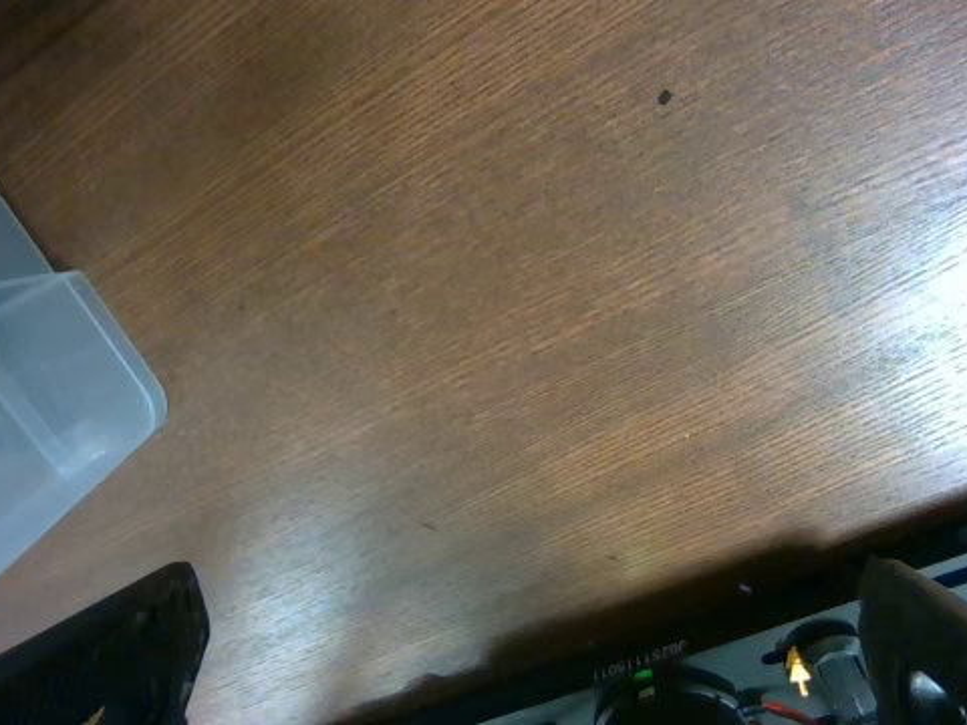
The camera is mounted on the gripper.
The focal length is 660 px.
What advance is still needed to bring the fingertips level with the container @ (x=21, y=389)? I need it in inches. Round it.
7
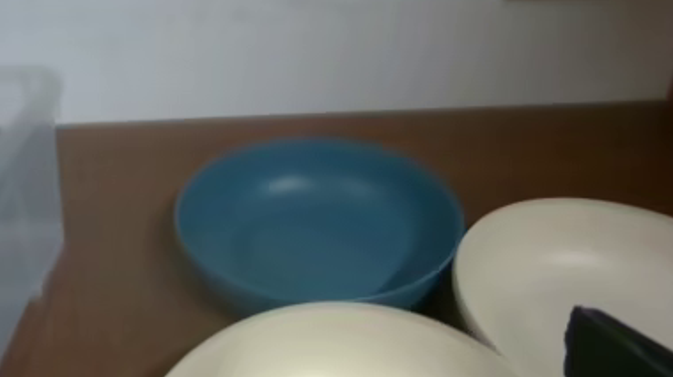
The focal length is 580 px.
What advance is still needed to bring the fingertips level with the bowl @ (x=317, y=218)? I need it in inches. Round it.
13
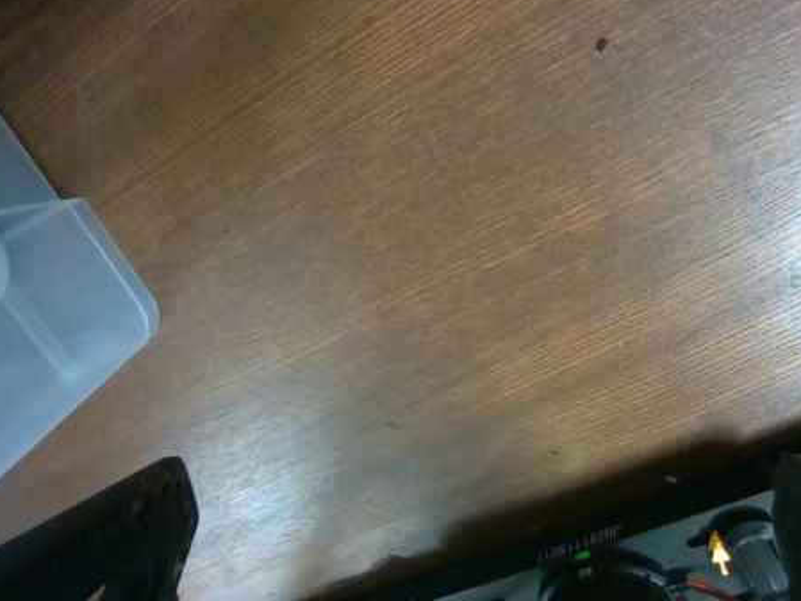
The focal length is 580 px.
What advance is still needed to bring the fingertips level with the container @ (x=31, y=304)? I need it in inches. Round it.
7
